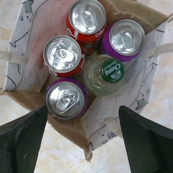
### What's the lateral misalignment of the green cap located at column 112, row 71 relative to the jaws in cm? No need to be exact.
3 to the right

### How far is the small tan-brown canvas bag located at column 68, row 131 laterally from where the fingertips are in cm? No need to be exact.
2 to the left

### How far must you still advance to be level with the green cap located at column 112, row 71 in cm? No need to be exact. Leave out the unit.
3

### From this vantage point, how far off is the small tan-brown canvas bag located at column 68, row 131 in cm? No need to be exact. Leave out the unit.
18

